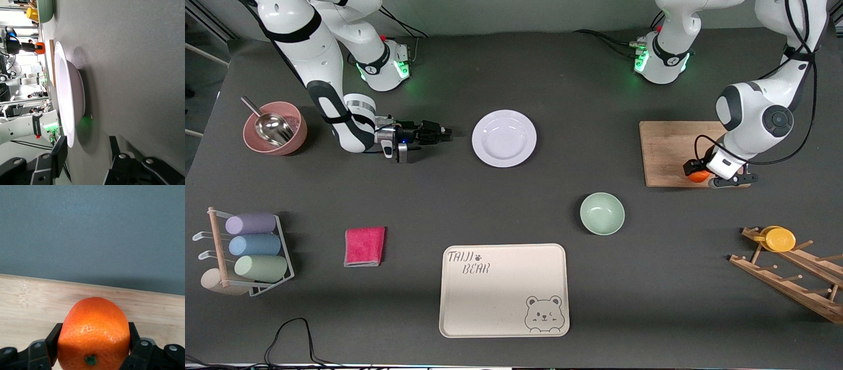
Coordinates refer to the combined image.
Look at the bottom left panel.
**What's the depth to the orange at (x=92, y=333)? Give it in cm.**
11.6 cm

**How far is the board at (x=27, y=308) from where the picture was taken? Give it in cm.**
18.8 cm

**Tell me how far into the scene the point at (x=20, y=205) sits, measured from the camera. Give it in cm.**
17.6 cm

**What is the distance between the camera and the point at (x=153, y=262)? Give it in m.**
0.179 m

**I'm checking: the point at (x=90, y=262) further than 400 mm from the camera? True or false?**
false

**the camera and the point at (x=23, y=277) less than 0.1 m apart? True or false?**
false

